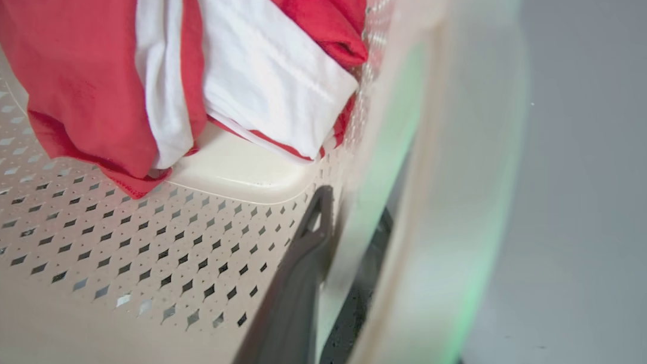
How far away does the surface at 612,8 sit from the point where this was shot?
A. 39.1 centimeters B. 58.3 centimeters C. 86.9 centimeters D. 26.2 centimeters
D.

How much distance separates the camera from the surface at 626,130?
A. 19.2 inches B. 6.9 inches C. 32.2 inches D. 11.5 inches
D.

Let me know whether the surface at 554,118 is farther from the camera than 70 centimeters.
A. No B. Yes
A.

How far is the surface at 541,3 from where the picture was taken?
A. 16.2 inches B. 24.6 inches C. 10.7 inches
C.

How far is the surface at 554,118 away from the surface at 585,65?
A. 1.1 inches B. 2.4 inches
B.

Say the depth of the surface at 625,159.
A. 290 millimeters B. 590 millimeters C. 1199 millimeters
A.

